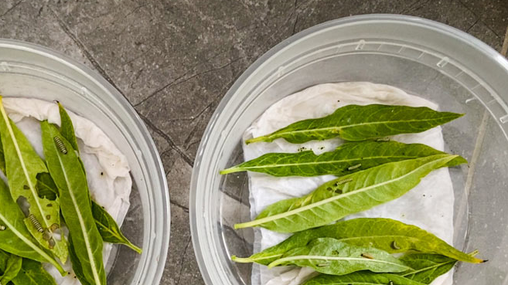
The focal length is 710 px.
I'd like the distance from the camera to the surface at (x=434, y=88). Answer in metres.
Answer: 0.350m
Report the depth value at the long narrow leaf @ (x=346, y=196). Answer in metres.
Answer: 0.322m
Based on this photo, what's the distance between the long narrow leaf @ (x=346, y=196) and the green leaf @ (x=365, y=239) (metres)?
Answer: 0.022m
Need depth of the green leaf @ (x=365, y=239) from the camera. Answer in metres.
Answer: 0.326m
What distance is there between the surface at (x=434, y=88) and the surface at (x=288, y=179) (metres)?
Answer: 0.086m
How far does the surface at (x=288, y=179) lie from the point of view of this shot (metres)?
Answer: 0.341m
i need the depth for the surface at (x=439, y=192)
Answer in metres.
Answer: 0.345m
Range to the surface at (x=190, y=91) (metres)?
Answer: 0.343m
